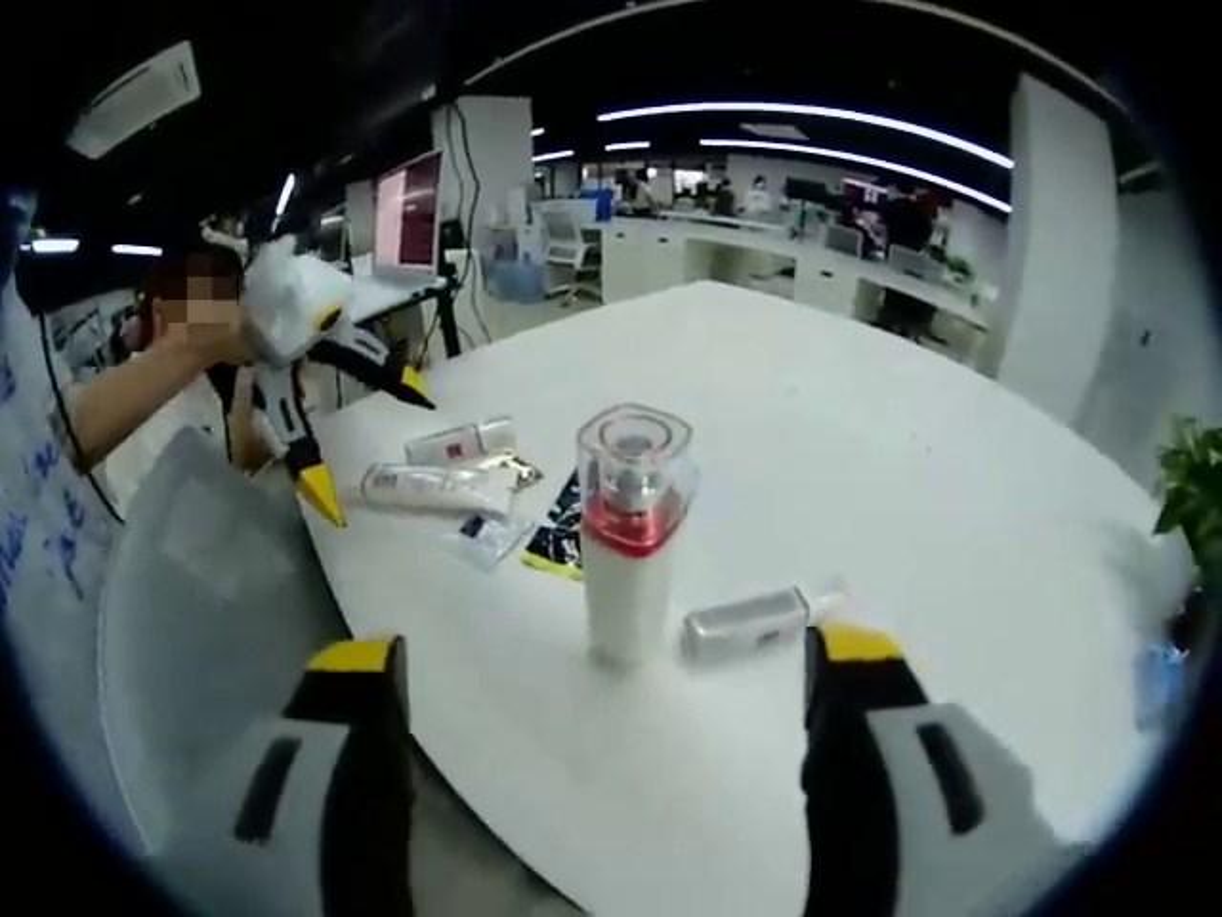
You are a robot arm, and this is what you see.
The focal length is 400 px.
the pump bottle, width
approx. 1.6 in

